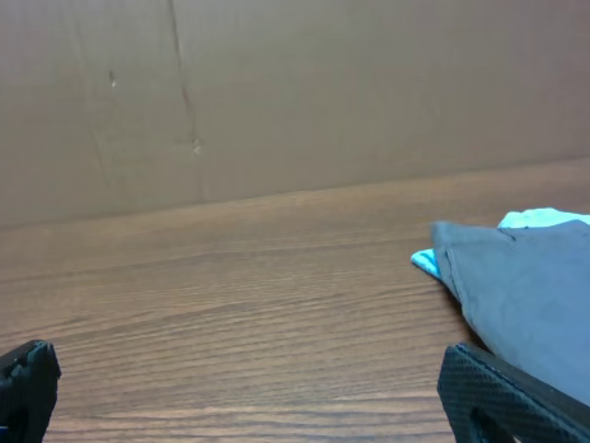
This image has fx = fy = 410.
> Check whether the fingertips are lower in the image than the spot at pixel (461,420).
no
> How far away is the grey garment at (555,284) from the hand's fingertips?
319mm
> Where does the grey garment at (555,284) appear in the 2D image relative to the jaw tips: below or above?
above
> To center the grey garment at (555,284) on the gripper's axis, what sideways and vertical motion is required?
right: 232mm, then down: 108mm
